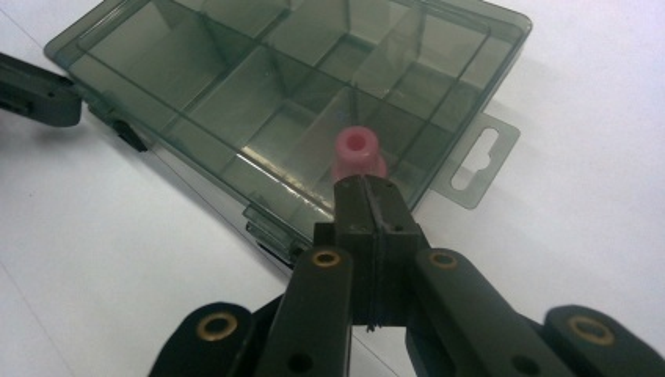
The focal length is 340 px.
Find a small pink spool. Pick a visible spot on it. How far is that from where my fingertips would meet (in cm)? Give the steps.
Where the fingertips would meet: pixel (358, 208), depth ≈ 11.2 cm
Small pink spool: pixel (356, 145), depth ≈ 13.5 cm
Forward = object depth − fingertip depth = 13.5 − 11.2 = 2.3 cm
Right of the fingertips ≈ 0.1 cm
Down from the fingertips ≈ -2.3 cm
Distance = √(forward² + right² + down²) = √(2.3² + 0.1² + (-2.3)²) = 3.3 cm
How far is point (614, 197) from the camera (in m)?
0.156
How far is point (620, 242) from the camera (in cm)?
14.7
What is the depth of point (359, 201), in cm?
9.4
